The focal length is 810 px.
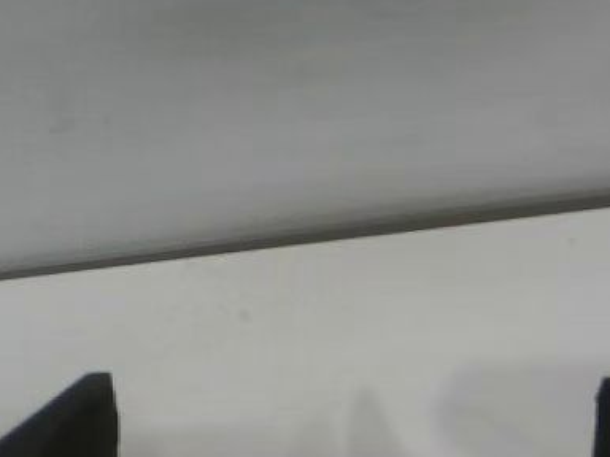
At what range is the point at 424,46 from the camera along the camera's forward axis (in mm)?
312

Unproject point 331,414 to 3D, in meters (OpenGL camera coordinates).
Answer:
(0.010, -0.072, -0.317)

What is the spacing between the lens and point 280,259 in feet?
1.178

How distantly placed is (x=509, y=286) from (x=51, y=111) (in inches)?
8.06

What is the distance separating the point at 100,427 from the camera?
105 millimetres

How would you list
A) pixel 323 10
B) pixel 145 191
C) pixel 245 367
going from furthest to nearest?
pixel 145 191 → pixel 245 367 → pixel 323 10

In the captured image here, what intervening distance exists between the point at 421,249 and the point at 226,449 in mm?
113

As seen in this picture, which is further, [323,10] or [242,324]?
[242,324]

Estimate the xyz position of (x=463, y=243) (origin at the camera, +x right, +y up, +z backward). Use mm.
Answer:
(66, -6, -335)

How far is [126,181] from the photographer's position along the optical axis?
40.2 cm

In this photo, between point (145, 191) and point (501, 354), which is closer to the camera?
point (501, 354)

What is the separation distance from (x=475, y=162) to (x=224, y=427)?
16.3 cm

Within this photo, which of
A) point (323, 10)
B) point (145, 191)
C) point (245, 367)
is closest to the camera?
point (323, 10)

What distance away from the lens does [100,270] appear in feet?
1.328

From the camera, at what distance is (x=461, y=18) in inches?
11.75

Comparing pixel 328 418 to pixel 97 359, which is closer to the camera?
pixel 328 418

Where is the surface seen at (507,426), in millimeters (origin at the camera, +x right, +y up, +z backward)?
(73, -72, -293)

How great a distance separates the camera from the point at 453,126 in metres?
0.353

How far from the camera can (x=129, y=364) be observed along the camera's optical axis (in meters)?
0.366

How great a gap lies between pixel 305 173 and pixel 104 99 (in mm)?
101

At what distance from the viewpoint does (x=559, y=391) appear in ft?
0.978

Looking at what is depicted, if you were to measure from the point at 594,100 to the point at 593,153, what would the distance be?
0.102 ft

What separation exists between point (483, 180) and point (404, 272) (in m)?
0.071
